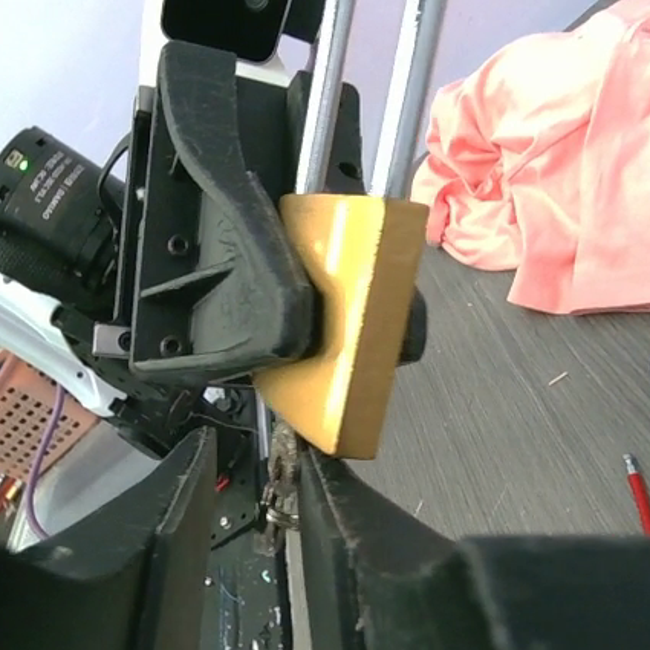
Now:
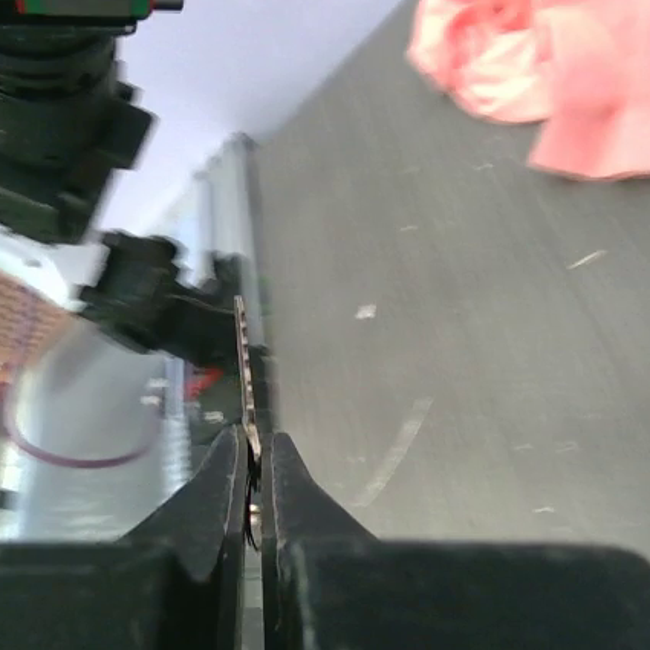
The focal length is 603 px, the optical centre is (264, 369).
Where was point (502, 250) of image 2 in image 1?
[484, 372]
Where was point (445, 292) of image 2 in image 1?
[436, 408]
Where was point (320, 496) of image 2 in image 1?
on the gripper
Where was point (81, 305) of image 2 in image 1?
[108, 413]
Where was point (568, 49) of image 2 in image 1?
[530, 215]
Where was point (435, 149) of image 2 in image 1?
[426, 291]
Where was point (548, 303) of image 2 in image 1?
[523, 415]
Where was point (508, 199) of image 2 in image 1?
[488, 331]
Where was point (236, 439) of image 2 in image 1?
on the gripper
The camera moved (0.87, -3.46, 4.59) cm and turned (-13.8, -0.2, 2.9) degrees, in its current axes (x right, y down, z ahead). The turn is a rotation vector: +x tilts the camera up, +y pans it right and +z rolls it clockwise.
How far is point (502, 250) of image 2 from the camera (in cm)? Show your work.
Same point in image 1: (484, 372)
Lens distortion: small
Corrected for the turn = (484, 372) rotated by (13.8, 0.2, -2.9) degrees = (489, 212)
Parallax in y = 212 - 250 = -38 px
Pixels from centre = 212 - 369 = -157 px
Depth = (focal length * move down - pixels from centre * move ahead) / parallax = (603 * (-3.46) - (-157) * 4.59) / (-38) = (-2086.38 - (-720.63)) / (-38) = -1365.75 / (-38) = 35.9 cm
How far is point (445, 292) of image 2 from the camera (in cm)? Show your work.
Same point in image 1: (436, 408)
Lens distortion: small
Corrected for the turn = (436, 408) rotated by (13.8, 0.2, -2.9) degrees = (439, 253)
Parallax in y = 253 - 292 = -39 px
Pixels from centre = 253 - 369 = -116 px
Depth = (focal length * move down - pixels from centre * move ahead) / parallax = (603 * (-3.46) - (-116) * 4.59) / (-39) = (-2086.38 - (-532.44)) / (-39) = -1553.94 / (-39) = 39.8 cm
